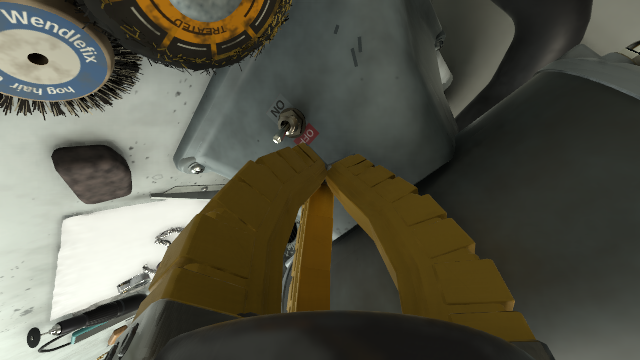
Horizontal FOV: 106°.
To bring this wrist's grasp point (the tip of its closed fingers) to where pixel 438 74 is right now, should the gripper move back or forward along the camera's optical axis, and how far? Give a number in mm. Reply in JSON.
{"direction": "forward", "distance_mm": 77}

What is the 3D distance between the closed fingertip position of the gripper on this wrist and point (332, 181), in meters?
0.018

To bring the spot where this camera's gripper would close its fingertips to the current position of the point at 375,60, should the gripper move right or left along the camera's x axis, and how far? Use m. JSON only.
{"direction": "right", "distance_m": 0.026}

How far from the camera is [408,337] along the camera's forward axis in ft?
0.094

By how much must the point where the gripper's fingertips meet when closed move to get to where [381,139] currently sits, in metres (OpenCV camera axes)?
(0.032, -0.021, 0.000)

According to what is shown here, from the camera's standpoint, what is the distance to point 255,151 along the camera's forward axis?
0.561 feet

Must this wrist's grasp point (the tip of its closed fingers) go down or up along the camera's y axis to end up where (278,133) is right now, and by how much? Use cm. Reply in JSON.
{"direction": "up", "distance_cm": 2.3}

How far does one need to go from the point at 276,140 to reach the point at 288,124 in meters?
0.019

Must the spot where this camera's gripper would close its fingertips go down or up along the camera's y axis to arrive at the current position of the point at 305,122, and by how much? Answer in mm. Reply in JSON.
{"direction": "up", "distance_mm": 33}

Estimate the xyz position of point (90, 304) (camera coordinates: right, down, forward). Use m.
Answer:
(-0.337, 0.183, 0.355)

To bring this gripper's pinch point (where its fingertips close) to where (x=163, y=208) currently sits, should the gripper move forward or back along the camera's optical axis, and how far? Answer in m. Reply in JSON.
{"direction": "forward", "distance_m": 0.116}

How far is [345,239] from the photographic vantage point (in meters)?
0.175

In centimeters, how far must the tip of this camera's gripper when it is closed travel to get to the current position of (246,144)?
6.9

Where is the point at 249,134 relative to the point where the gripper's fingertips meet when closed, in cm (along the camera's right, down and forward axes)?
(-5.1, -2.9, 3.1)

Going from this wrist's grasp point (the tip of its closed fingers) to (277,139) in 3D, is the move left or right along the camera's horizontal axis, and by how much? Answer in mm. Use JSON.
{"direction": "left", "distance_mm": 25}

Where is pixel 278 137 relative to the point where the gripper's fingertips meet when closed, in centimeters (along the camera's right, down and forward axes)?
(-2.4, -2.1, -0.7)

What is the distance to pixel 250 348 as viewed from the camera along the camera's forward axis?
2.8 centimetres

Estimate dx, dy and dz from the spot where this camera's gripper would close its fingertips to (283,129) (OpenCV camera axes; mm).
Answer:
(-23, -26, 0)
